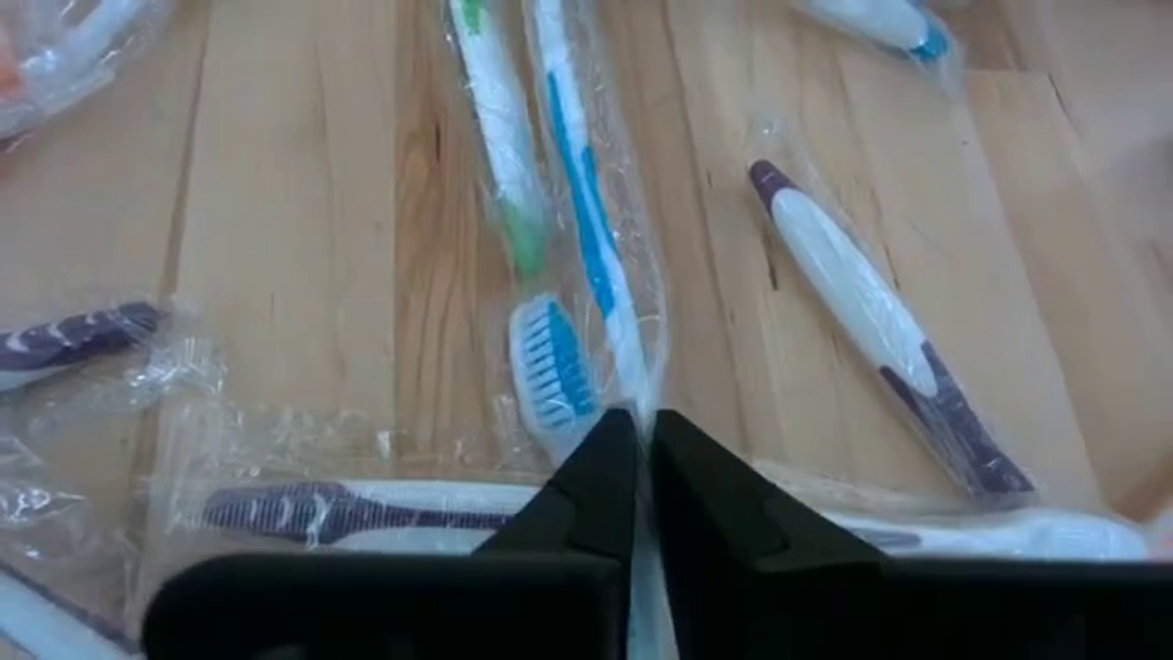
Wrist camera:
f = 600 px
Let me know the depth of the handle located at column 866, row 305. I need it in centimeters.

Roughly 14.9 centimeters.

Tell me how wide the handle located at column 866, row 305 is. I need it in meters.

About 0.015 meters.

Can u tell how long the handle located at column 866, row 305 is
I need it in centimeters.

Roughly 10.1 centimeters.

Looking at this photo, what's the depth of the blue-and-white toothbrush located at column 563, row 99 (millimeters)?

I'd estimate 148 millimeters.

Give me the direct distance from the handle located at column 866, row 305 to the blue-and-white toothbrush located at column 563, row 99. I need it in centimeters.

Straight line: 9.2 centimeters.

